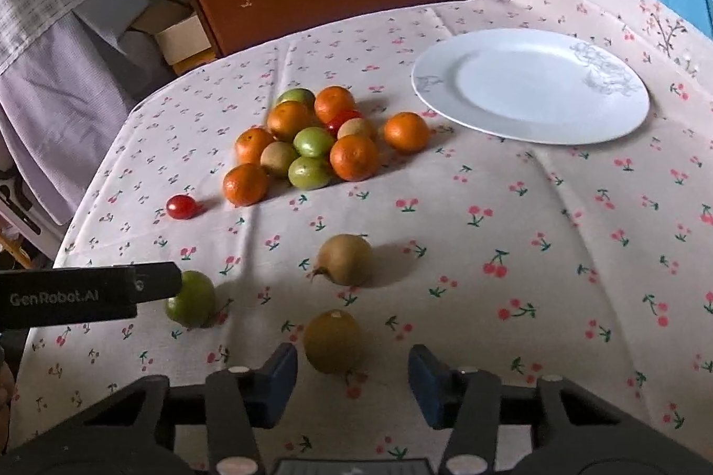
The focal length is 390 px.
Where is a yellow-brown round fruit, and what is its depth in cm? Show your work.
Pixel: (334, 349)
Endpoints: (328, 311), (338, 373)
Span in pixels = sqrt((338 - 328)^2 + (373 - 311)^2) = 63 px
Physical span ≈ 2.7 cm
Distance from the camera = focal length * physical span / span in pixels = 390 * 2.7 / 63 = 16.7 cm
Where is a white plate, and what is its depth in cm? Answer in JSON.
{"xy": [520, 84], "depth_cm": 28.0}
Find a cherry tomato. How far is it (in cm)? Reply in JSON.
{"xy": [183, 207], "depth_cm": 27.3}
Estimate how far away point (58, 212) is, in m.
0.672
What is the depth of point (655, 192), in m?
0.189
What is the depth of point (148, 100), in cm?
48.3
